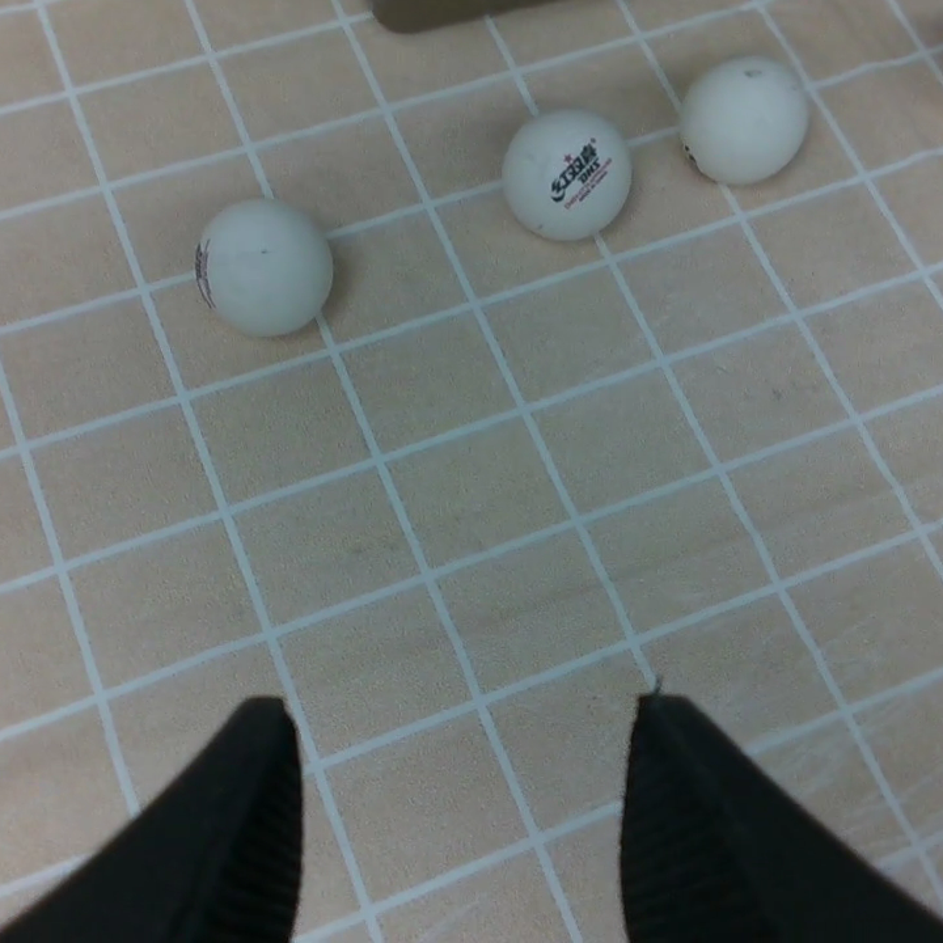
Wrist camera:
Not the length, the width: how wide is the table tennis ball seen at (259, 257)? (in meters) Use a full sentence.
From the image, the width of the table tennis ball seen at (259, 257) is estimated at 0.039 m.
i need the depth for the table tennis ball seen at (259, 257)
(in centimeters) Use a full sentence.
The distance between the lens and the table tennis ball seen at (259, 257) is 33.3 cm.
